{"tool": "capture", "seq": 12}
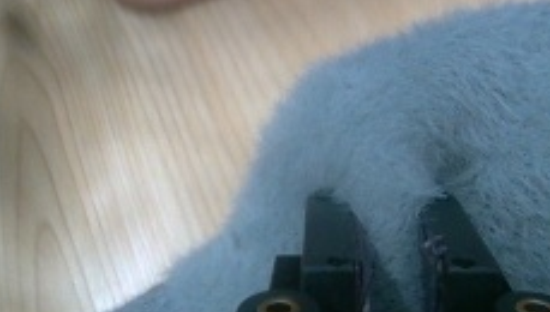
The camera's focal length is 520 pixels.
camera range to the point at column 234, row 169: 0.203m
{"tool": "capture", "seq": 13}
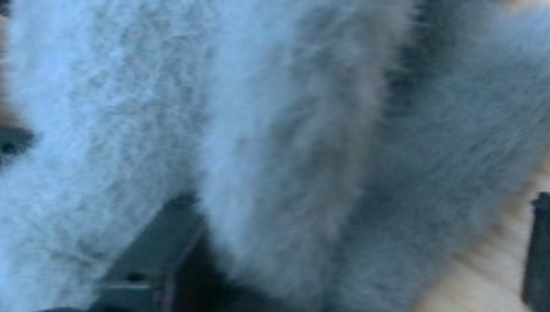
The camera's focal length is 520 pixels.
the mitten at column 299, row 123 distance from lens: 0.078m
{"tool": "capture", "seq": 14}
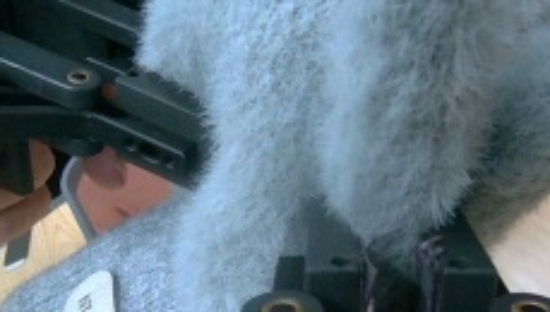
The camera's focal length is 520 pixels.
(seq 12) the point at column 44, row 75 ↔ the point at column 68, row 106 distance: 0.022m
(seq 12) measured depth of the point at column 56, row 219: 0.201m
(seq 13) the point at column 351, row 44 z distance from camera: 0.075m
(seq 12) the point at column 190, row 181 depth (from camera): 0.203m
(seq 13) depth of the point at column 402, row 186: 0.098m
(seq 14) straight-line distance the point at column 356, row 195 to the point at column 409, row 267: 0.016m
